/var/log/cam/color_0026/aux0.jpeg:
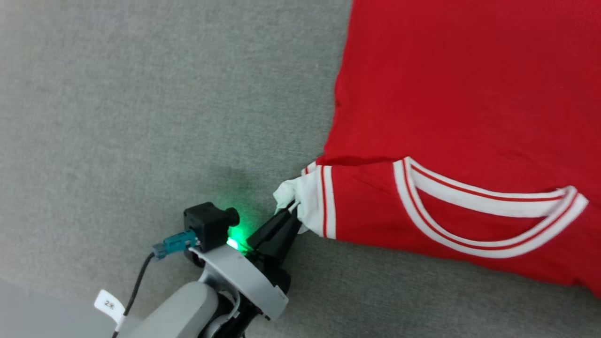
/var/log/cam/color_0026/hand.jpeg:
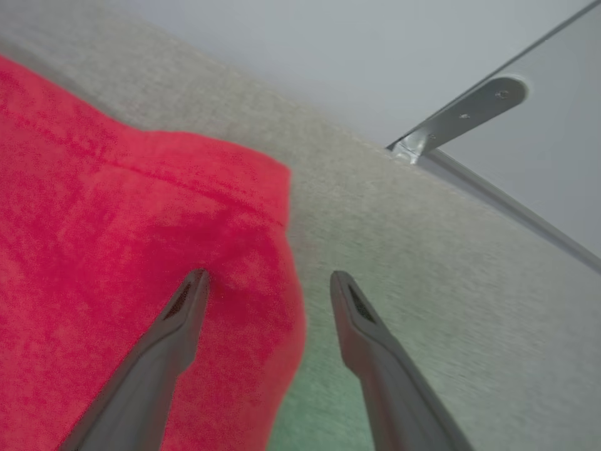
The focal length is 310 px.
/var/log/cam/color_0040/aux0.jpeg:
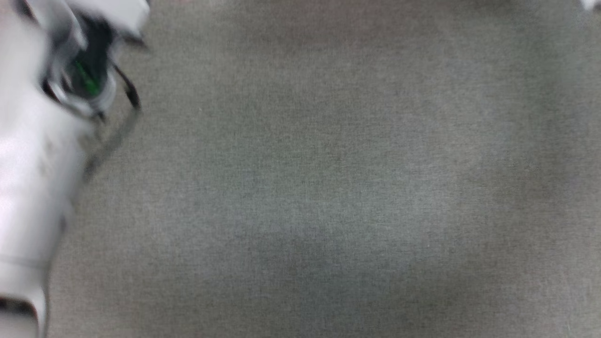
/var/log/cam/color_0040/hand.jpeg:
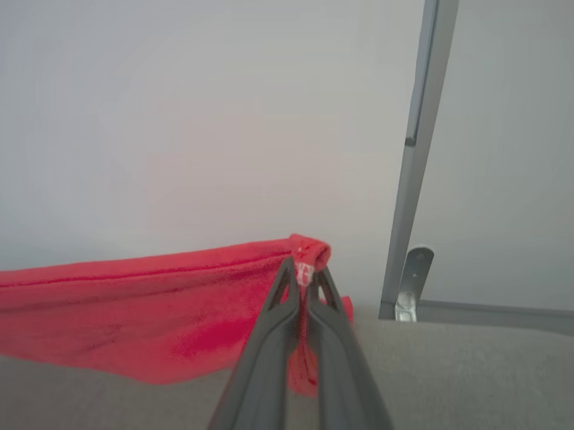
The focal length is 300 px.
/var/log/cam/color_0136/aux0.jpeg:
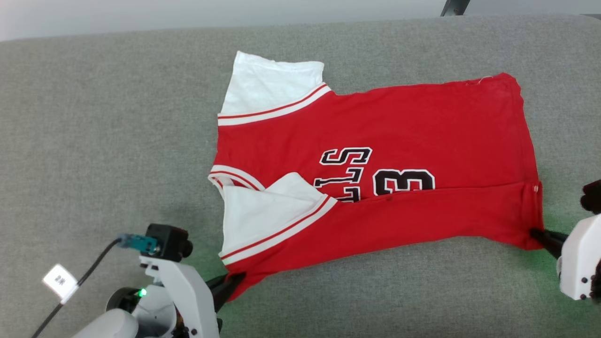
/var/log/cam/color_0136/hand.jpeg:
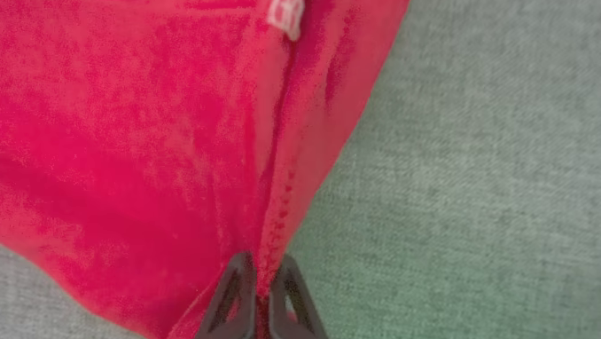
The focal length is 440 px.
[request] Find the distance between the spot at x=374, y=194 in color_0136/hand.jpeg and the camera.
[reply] The distance between the lens and the spot at x=374, y=194 in color_0136/hand.jpeg is 11.6 centimetres.
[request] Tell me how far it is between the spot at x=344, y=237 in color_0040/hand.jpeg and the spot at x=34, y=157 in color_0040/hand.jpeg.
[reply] The spot at x=344, y=237 in color_0040/hand.jpeg and the spot at x=34, y=157 in color_0040/hand.jpeg sit about 45.9 centimetres from each other.
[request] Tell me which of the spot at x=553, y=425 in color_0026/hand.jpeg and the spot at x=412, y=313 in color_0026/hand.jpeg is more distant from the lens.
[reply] Of the pair the spot at x=553, y=425 in color_0026/hand.jpeg and the spot at x=412, y=313 in color_0026/hand.jpeg, the one farther out is the spot at x=553, y=425 in color_0026/hand.jpeg.
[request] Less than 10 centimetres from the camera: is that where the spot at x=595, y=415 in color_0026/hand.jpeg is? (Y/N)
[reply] N
